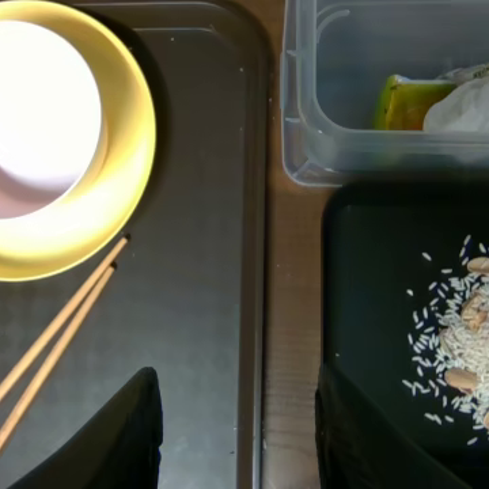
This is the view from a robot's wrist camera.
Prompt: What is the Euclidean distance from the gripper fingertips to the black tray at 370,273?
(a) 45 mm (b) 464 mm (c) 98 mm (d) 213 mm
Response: d

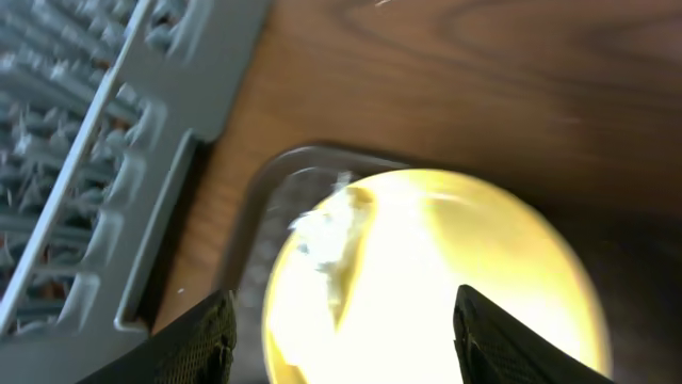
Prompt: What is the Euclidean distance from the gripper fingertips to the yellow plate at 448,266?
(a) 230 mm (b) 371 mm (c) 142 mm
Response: c

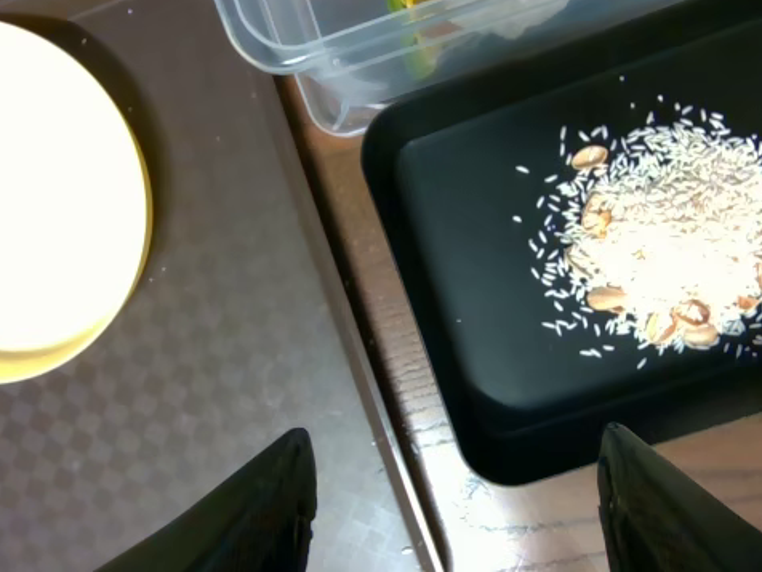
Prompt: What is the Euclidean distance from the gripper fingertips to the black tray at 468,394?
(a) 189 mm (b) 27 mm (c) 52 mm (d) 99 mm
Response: a

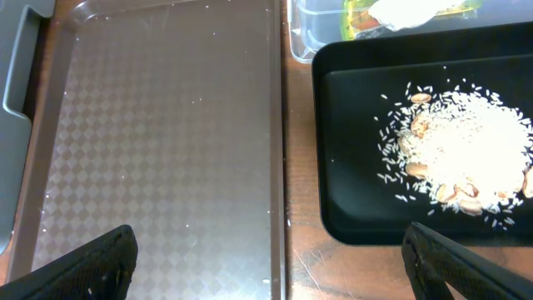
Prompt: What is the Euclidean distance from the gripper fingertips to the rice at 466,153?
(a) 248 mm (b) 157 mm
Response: a

